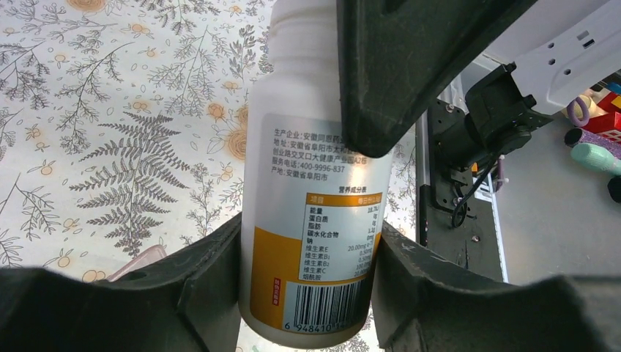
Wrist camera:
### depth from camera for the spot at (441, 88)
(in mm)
Approx. 80 mm.

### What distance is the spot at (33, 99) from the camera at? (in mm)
Approx. 309 mm.

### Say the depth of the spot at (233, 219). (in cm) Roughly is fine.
Approx. 13 cm.

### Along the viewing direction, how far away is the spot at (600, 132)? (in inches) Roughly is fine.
Approx. 23 in.

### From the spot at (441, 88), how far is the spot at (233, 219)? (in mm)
Approx. 91 mm.

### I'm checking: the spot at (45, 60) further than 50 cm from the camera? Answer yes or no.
No.

